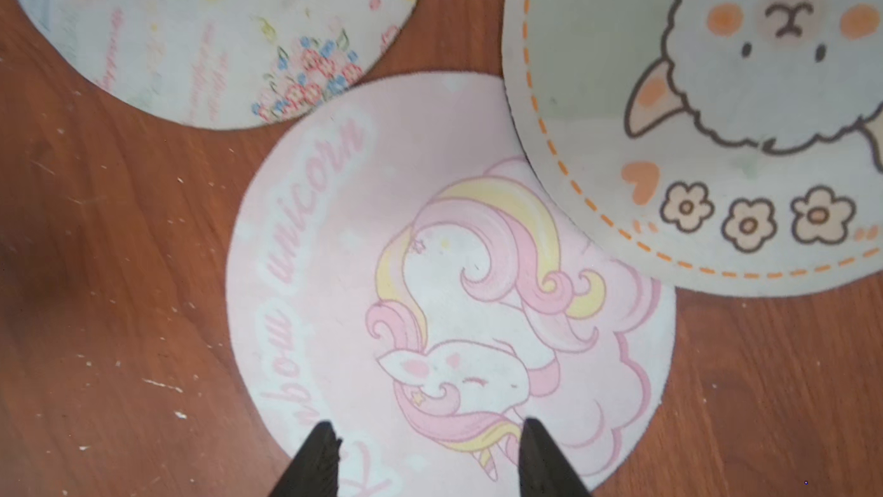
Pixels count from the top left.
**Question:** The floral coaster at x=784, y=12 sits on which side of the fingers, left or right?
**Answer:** Right.

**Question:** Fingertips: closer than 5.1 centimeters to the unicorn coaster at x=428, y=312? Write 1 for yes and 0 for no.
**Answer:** 0

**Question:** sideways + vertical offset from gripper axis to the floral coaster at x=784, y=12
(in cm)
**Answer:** 11.6 centimeters right and 7.8 centimeters up.

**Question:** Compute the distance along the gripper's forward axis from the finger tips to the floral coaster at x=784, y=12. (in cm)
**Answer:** Roughly 9.2 centimeters.

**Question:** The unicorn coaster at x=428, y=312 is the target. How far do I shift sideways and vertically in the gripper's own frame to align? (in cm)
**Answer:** 0.3 centimeters left and 2.6 centimeters down.

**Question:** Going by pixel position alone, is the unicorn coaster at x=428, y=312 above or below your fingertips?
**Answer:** Above.

